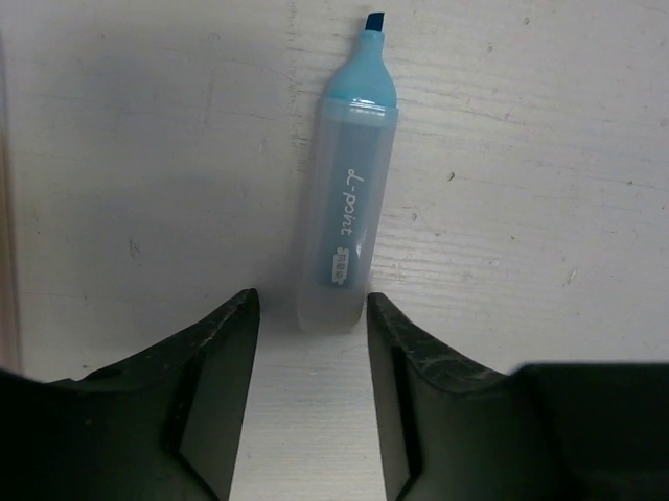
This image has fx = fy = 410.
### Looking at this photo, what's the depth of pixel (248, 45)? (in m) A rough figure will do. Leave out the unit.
0.12

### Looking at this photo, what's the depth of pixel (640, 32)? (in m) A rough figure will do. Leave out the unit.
0.14

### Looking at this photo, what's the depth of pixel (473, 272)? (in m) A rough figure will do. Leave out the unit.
0.16

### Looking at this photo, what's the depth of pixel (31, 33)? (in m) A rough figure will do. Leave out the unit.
0.11

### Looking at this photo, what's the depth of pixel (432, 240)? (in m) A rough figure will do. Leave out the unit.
0.15

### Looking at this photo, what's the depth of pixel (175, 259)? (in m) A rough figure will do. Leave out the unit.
0.14

